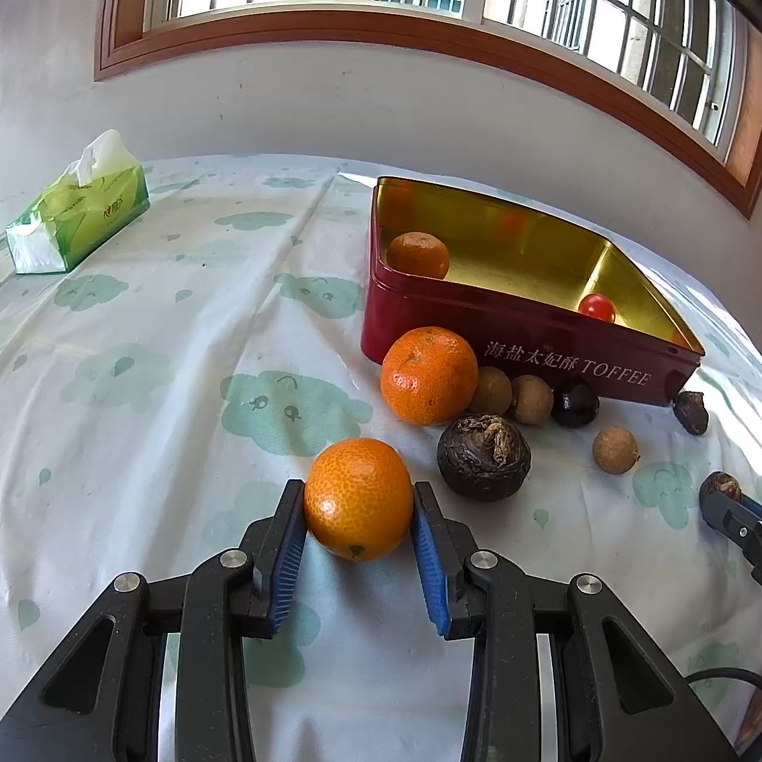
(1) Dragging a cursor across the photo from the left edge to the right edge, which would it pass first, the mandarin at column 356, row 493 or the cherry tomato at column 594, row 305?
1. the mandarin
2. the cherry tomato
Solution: 1
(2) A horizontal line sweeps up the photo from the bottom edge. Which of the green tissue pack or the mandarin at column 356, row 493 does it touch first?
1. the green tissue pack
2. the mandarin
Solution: 2
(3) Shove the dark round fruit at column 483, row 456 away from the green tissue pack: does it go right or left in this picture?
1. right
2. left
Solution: 1
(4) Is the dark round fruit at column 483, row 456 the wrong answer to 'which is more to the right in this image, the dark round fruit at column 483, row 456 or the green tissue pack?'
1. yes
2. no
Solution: 2
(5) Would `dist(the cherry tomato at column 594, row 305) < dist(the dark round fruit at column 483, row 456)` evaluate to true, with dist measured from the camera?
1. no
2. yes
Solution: 1
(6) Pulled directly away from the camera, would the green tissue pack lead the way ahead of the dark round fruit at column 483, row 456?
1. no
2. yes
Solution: 2
